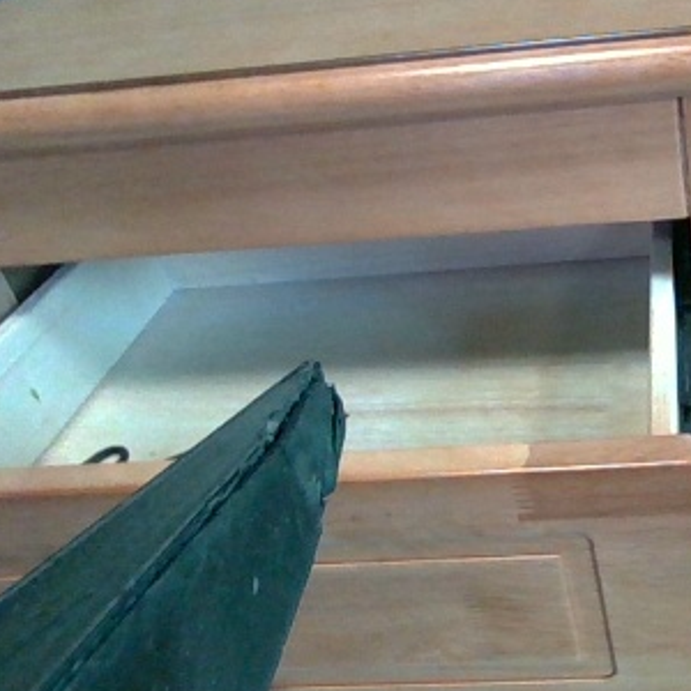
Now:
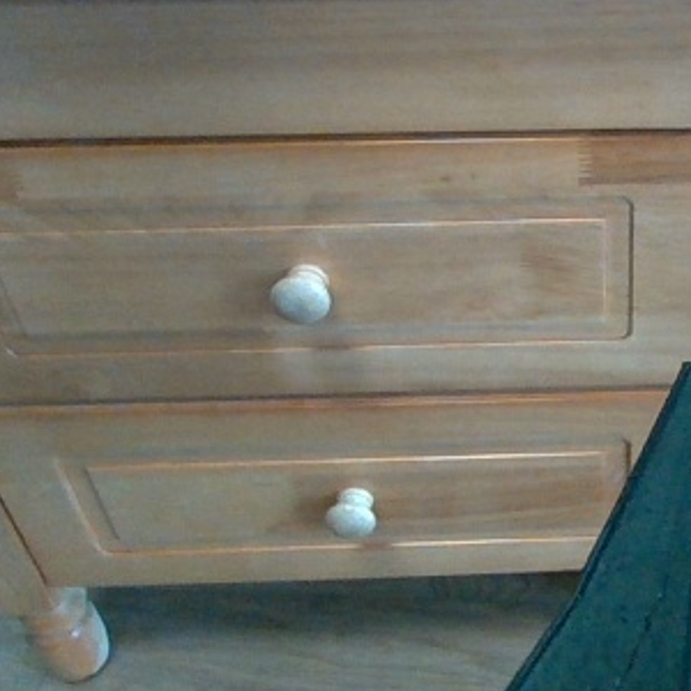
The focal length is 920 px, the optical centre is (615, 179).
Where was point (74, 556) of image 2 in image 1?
hidden
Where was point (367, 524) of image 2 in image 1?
hidden
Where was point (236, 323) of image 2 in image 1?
hidden
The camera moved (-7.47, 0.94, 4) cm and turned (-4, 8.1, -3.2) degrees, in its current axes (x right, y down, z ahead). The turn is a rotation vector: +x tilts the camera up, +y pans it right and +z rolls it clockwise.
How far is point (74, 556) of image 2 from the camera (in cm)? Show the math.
In image 1: hidden, so can't triangulate
Depth: about 50.8 cm
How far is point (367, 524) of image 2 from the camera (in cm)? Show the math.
In image 1: hidden, so can't triangulate
Depth: about 47.9 cm
